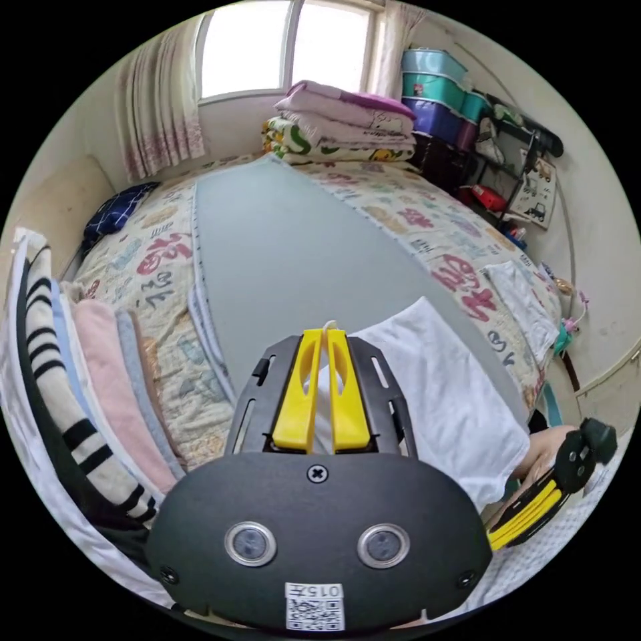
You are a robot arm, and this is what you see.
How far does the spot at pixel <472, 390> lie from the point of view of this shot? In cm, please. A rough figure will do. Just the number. 42
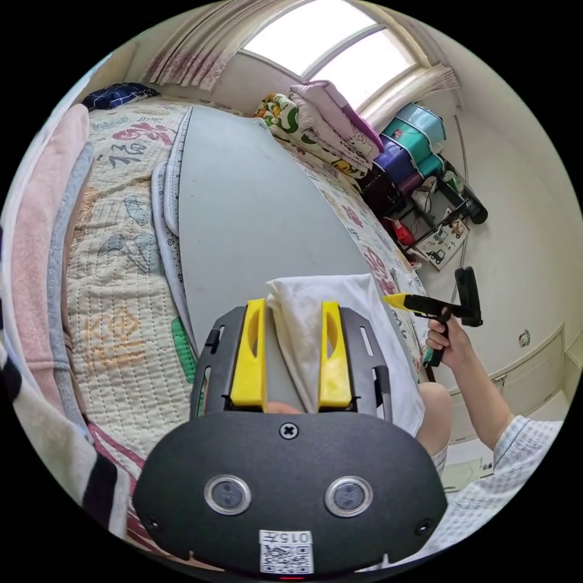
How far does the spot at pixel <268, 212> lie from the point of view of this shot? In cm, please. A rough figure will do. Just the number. 48
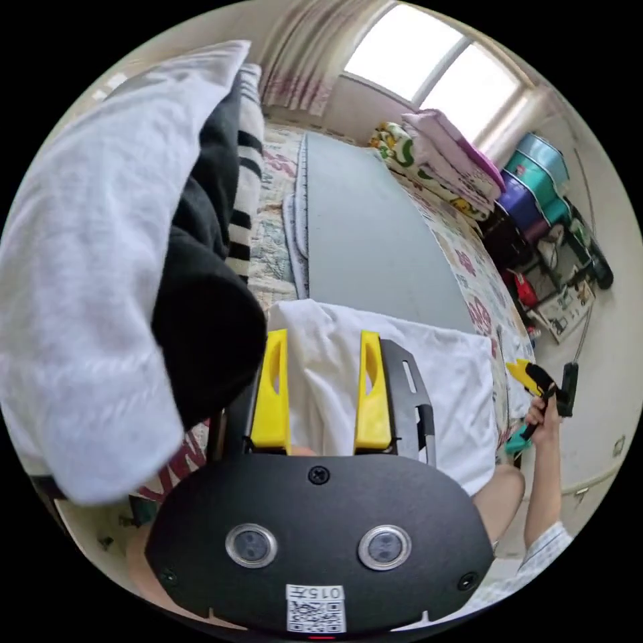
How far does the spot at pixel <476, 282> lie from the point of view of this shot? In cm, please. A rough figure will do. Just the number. 101
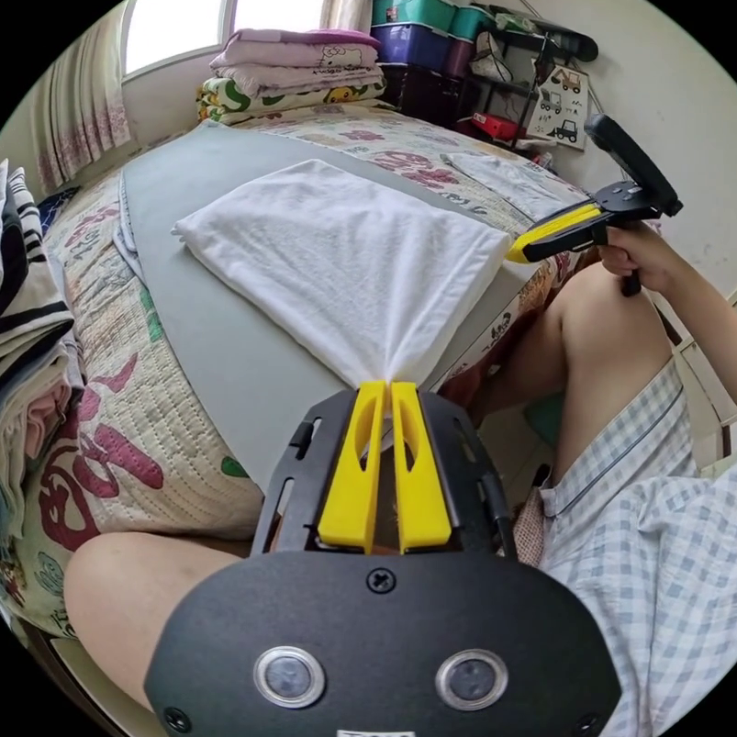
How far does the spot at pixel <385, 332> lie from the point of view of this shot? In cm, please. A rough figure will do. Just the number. 34
